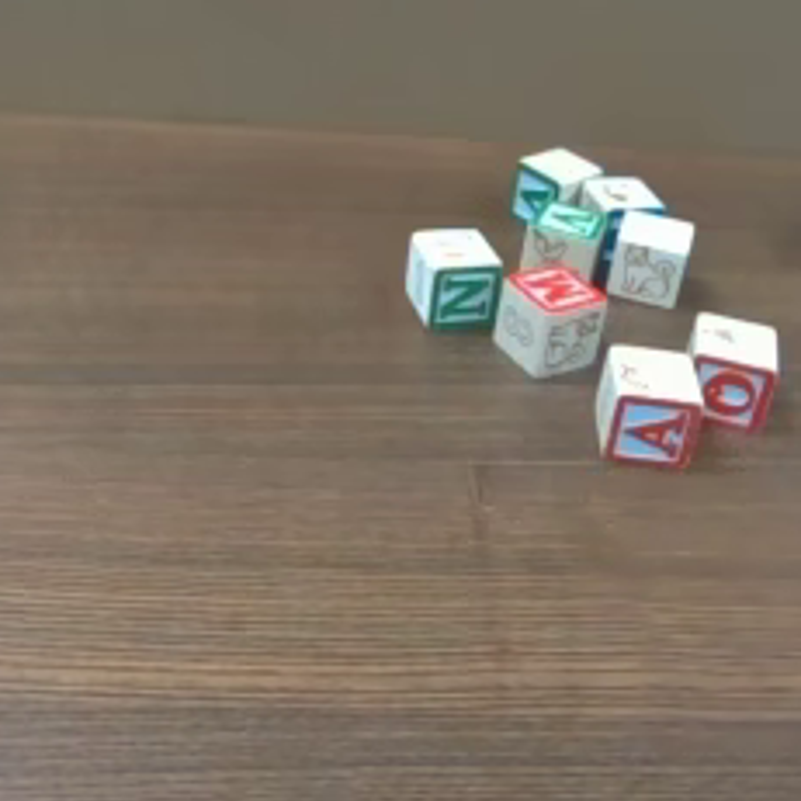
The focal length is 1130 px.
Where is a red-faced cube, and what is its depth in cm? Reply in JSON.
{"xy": [729, 341], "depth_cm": 41.3}
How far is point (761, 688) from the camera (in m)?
0.31
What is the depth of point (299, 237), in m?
0.51
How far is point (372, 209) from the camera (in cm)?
54.2
